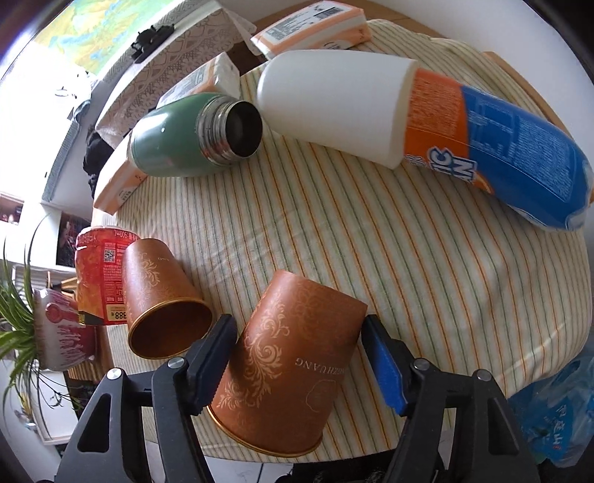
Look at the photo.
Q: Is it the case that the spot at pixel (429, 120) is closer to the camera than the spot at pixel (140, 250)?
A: yes
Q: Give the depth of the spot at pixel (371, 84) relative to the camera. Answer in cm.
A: 8.3 centimetres
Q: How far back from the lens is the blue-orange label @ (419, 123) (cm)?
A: 8.6 centimetres
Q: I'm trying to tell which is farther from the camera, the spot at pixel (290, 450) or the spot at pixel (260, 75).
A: the spot at pixel (260, 75)
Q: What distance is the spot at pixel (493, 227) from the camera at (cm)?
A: 10.7 centimetres
